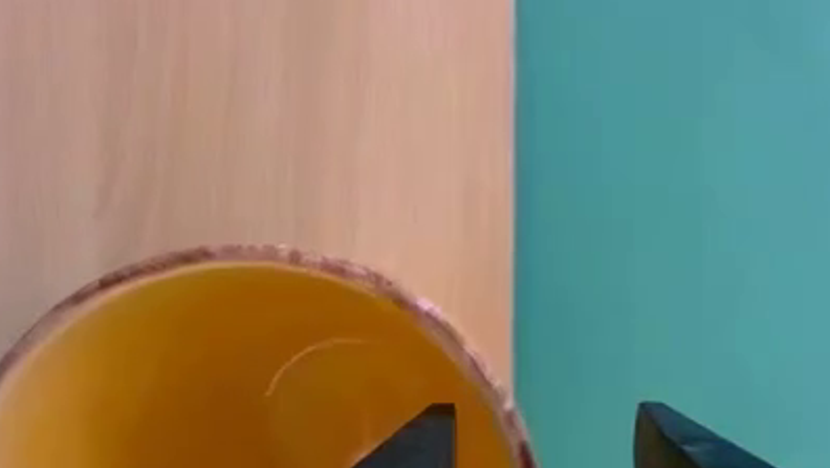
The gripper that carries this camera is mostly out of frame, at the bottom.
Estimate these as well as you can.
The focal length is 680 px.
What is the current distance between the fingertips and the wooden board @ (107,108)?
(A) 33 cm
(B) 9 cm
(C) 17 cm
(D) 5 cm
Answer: C
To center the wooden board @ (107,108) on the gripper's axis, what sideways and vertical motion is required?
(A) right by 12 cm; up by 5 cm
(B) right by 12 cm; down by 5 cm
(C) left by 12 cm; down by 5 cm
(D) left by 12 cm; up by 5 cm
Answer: D
